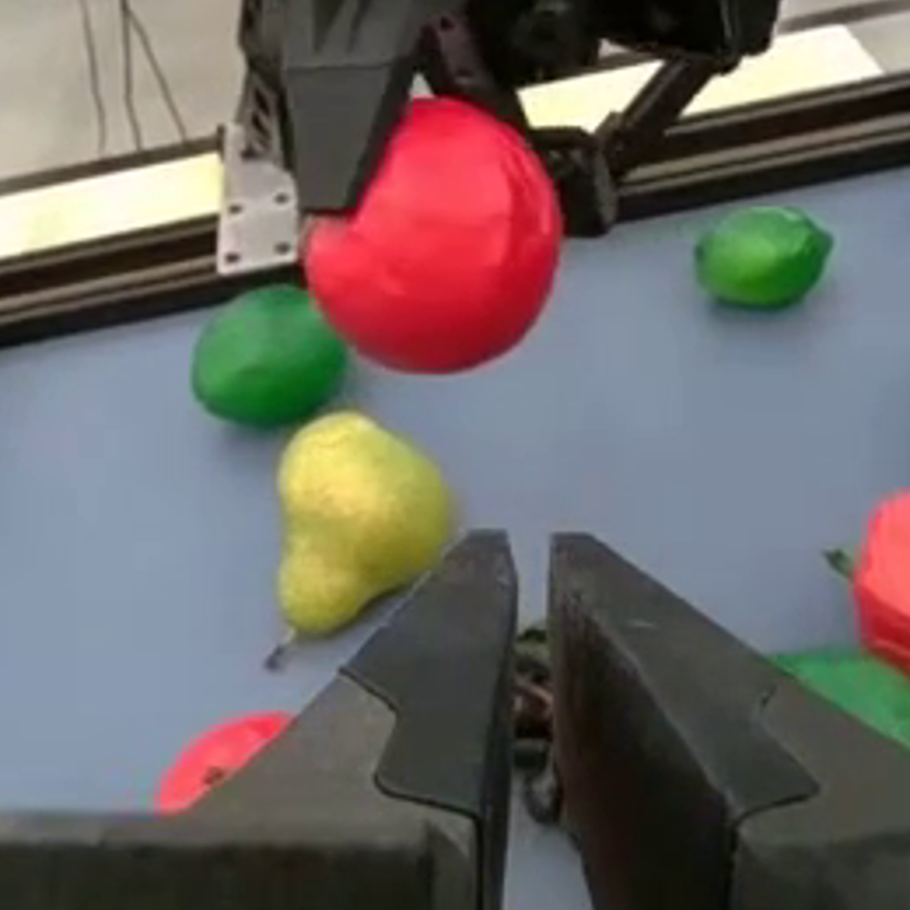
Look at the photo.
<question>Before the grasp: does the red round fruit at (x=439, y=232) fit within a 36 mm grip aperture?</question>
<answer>No</answer>
